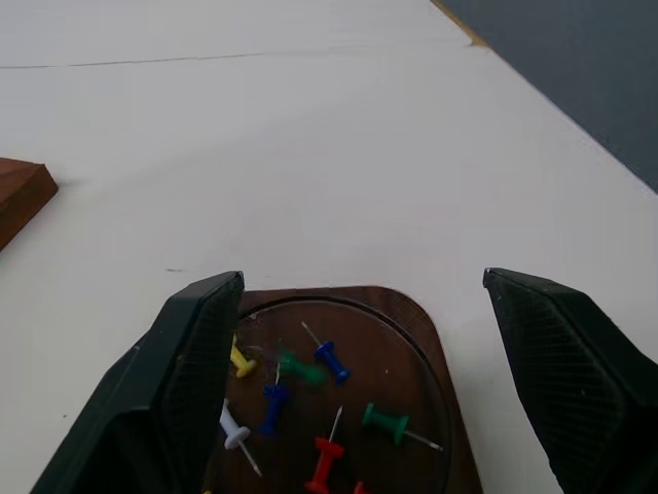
**Question:** Say how far pixel x=332, y=440 is from pixel x=434, y=401.
(A) 0.8 cm (B) 0.4 cm (C) 1.7 cm (D) 3.6 cm
**Answer:** D

**Question:** Say how far pixel x=542, y=382 is from pixel x=319, y=473.
(A) 1.3 cm (B) 2.3 cm (C) 4.0 cm (D) 7.2 cm
**Answer:** D

**Question:** Say how far pixel x=214, y=289 is from pixel x=103, y=380.
**Answer:** 2.7 cm

**Question:** Check whether the distance from the camera to pixel x=434, y=401 exceeds 6 cm.
(A) No (B) Yes
**Answer:** B

**Question:** How far into the scene is pixel x=319, y=473, counting from the camera?
(A) 7.0 cm (B) 11.8 cm
**Answer:** B

**Question:** So how far away from us is pixel x=103, y=380 in this picture?
(A) 3.0 cm (B) 12.0 cm (C) 6.0 cm
**Answer:** C

**Question:** From this vantage point, how far off is pixel x=332, y=440?
(A) 20.5 cm (B) 12.6 cm (C) 33.3 cm
**Answer:** B

**Question:** Relative to the camera, is pixel x=542, y=382 farther off than pixel x=259, y=453?
(A) Yes (B) No
**Answer:** B

